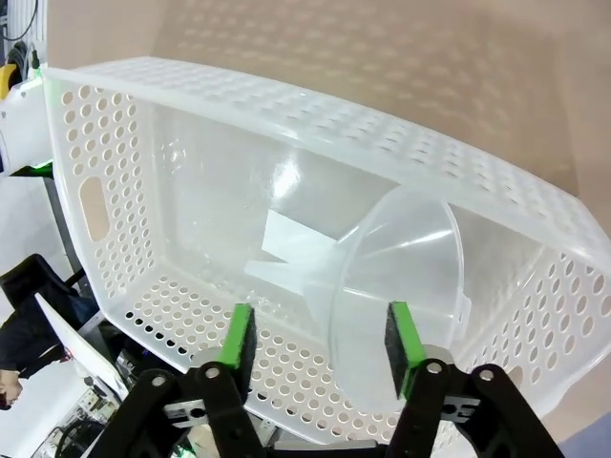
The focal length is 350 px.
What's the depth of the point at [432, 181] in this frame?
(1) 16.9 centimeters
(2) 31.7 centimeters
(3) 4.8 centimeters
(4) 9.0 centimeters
(4)
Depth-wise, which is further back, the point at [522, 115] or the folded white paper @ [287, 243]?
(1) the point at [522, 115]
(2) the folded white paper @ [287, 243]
(2)
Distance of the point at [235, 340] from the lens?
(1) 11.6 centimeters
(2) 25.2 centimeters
(1)
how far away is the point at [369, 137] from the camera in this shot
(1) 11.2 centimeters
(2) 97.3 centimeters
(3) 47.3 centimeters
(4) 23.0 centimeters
(1)
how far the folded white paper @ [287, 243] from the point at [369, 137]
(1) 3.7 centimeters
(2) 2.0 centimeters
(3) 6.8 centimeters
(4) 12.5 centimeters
(4)
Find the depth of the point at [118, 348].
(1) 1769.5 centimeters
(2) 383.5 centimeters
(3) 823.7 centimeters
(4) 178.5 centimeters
(4)
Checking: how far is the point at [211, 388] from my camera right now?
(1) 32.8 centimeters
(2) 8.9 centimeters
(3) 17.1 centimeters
(2)
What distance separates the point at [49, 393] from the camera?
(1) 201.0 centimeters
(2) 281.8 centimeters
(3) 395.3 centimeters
(2)
